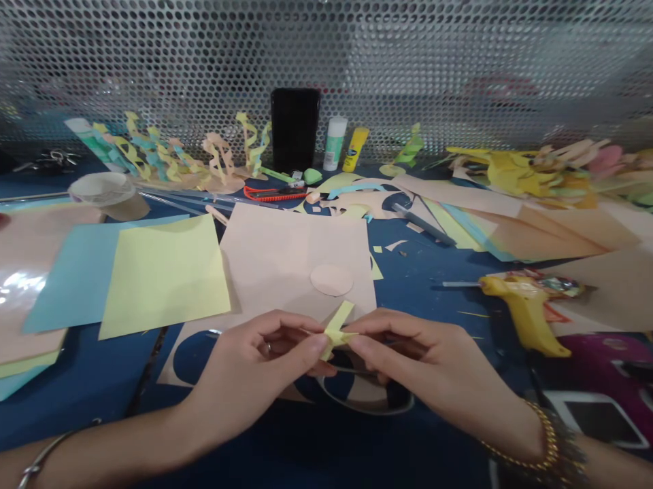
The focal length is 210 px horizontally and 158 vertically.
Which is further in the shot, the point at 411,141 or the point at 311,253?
the point at 411,141

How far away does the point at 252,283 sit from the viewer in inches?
9.94

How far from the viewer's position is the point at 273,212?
328 mm

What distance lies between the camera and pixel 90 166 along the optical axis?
0.365 metres

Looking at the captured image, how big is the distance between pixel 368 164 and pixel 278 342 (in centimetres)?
47.1

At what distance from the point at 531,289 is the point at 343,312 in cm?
21.7

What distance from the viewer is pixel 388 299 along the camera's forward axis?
275 millimetres

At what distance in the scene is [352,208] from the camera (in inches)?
14.51

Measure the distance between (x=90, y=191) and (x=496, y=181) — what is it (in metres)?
0.658

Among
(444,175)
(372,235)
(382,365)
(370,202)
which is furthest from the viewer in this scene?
(444,175)

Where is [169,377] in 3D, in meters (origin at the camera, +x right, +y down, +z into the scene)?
(-0.147, 0.167, 0.179)

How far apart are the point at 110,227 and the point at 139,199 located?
7.0cm

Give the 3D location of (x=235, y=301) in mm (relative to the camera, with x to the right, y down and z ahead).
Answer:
(-105, 89, 235)

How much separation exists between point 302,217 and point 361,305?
0.621 ft

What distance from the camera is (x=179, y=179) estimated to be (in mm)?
360

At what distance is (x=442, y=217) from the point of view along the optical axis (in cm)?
38.9

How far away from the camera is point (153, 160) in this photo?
31.9cm

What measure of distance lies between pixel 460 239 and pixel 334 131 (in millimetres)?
309

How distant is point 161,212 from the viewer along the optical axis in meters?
0.309

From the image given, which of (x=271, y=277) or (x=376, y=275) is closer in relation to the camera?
(x=271, y=277)

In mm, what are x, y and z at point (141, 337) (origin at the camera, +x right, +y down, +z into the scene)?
(-193, 130, 194)

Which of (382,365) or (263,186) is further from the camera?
(263,186)

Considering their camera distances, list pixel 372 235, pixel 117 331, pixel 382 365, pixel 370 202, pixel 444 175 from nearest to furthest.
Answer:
1. pixel 382 365
2. pixel 117 331
3. pixel 372 235
4. pixel 370 202
5. pixel 444 175
